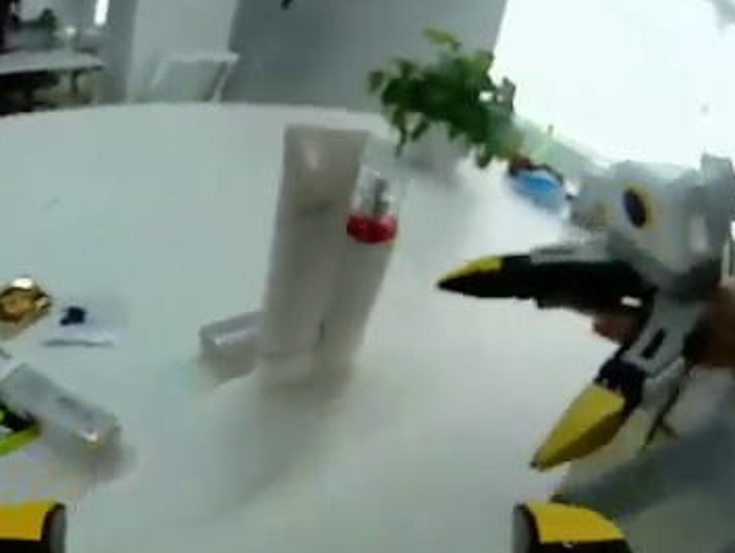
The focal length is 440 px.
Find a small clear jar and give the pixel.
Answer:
(227, 339)

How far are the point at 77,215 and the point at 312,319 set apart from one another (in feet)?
1.154

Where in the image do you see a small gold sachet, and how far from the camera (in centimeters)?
(13, 304), 28.6 centimeters

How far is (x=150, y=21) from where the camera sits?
2.195 m

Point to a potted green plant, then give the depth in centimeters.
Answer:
(445, 94), 92.2 centimeters

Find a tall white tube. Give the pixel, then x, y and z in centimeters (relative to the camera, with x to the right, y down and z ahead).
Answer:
[304,246], at (-3.7, -1.8, 25.8)

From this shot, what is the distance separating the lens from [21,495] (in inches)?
6.64

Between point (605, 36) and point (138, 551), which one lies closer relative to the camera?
point (138, 551)

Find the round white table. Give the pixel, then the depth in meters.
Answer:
(239,522), 0.213 meters

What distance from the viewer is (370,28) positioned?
2685 mm

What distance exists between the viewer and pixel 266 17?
10.295ft

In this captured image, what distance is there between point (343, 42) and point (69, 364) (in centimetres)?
309.4

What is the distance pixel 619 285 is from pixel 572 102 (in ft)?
7.524

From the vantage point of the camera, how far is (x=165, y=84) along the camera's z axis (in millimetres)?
1084

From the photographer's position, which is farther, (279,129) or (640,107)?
(640,107)

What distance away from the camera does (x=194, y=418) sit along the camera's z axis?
26.6 cm

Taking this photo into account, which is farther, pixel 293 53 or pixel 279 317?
pixel 293 53

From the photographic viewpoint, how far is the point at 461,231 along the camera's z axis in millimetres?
736

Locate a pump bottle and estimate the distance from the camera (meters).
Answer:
[356,287], 0.306 meters

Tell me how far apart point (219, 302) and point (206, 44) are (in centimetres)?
290.6

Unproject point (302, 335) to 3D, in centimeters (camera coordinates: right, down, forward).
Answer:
(-4.4, 4.0, 29.7)

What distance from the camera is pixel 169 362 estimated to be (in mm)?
301

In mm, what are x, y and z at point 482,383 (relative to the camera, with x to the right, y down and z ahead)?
(109, 96, 392)
